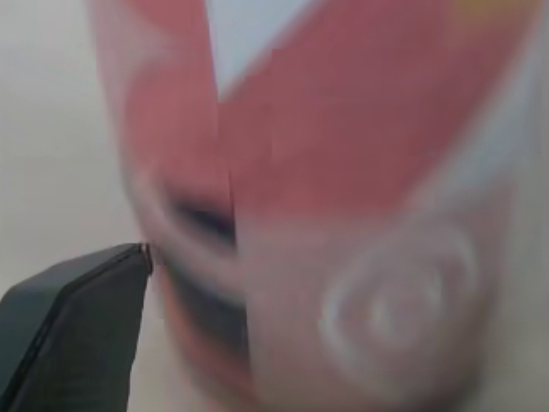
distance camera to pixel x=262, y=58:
0.08 metres
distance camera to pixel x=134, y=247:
0.10 metres
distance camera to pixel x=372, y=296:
0.09 metres
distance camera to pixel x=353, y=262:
0.09 metres
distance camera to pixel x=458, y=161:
0.09 metres
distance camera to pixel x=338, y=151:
0.08 metres
